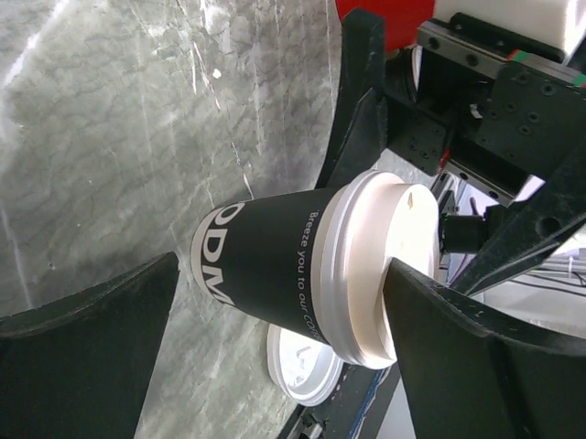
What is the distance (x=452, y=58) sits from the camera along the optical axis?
0.528 feet

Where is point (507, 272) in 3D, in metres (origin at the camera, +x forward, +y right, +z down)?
(0.187, 0.114, 0.027)

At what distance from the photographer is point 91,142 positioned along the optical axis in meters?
0.164

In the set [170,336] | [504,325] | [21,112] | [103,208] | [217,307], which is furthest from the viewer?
[217,307]

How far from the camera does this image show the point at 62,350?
7.6cm

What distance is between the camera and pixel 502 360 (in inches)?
2.51

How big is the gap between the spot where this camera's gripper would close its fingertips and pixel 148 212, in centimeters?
8.2

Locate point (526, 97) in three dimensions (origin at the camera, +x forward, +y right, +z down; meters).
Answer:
(0.143, 0.094, -0.050)

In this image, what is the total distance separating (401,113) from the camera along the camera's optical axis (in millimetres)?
211

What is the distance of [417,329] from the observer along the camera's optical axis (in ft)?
0.345

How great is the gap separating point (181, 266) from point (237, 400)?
105 millimetres

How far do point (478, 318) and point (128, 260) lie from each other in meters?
0.158

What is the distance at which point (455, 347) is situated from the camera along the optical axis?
0.267ft

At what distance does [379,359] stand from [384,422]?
34.3 centimetres

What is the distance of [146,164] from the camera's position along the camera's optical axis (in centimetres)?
18.6

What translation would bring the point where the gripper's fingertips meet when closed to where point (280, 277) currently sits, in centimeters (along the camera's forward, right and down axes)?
(0.4, 0.1, 0.6)

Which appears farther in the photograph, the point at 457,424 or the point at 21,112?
the point at 21,112

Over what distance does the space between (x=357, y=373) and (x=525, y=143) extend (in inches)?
11.55

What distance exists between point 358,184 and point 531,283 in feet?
2.886

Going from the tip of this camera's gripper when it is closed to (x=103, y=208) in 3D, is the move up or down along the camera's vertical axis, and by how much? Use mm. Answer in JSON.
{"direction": "up", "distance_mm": 24}

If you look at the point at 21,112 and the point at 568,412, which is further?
the point at 21,112

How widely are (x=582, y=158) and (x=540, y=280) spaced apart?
0.848 m

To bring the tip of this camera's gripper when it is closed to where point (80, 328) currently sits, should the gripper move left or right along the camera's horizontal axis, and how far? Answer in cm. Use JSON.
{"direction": "left", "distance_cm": 4.3}

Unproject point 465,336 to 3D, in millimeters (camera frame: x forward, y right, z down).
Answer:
(77, 38, 25)

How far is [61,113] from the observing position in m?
0.154

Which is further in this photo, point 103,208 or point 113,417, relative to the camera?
point 103,208

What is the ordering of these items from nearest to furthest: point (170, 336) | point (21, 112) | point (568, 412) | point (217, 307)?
1. point (568, 412)
2. point (21, 112)
3. point (170, 336)
4. point (217, 307)
